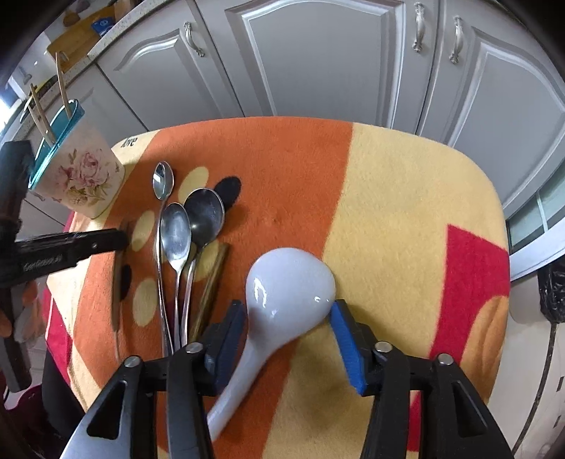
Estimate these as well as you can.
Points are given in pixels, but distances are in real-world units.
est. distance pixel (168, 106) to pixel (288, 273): 71 centimeters.
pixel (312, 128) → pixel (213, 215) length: 12 centimeters.
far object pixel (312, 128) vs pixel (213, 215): Pixel (312, 128).
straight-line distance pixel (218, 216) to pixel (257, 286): 6 centimeters.
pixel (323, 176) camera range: 16 centimeters.
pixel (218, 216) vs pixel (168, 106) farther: Pixel (168, 106).
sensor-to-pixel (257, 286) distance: 12 centimeters.
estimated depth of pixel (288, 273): 12 centimeters.
